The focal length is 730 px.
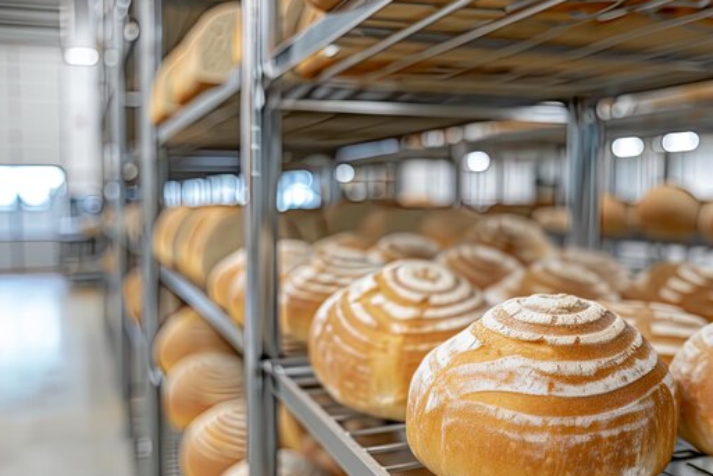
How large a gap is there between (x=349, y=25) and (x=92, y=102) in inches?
443

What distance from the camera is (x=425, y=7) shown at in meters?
0.75

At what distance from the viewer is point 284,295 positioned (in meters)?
1.17

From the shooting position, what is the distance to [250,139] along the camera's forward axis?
112 cm

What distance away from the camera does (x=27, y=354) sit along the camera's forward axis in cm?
532

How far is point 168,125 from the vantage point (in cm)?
212

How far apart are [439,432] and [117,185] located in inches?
140

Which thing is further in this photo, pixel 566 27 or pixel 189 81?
pixel 189 81

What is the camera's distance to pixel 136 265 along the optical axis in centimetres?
410

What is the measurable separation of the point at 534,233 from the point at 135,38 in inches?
95.1

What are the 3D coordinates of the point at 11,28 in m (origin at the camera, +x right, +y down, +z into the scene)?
(-4.93, -2.99, 10.37)

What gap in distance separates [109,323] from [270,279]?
5044mm

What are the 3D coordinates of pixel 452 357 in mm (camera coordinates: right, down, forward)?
(80, 99, 612)

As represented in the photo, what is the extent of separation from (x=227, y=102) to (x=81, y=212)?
10.1 m

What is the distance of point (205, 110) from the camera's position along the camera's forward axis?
62.8 inches

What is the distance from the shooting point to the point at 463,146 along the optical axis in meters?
2.73

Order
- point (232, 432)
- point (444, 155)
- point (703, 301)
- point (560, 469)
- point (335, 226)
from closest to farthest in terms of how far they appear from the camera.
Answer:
point (560, 469) → point (703, 301) → point (232, 432) → point (335, 226) → point (444, 155)

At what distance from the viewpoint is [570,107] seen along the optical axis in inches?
62.3

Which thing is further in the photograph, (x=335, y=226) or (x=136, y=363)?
(x=136, y=363)

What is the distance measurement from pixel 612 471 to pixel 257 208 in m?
0.72

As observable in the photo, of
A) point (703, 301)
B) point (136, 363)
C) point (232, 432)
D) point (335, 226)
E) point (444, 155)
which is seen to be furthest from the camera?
point (136, 363)

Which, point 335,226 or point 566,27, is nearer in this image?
point 566,27

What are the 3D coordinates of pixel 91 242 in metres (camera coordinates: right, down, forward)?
(-3.75, 0.07, 10.28)
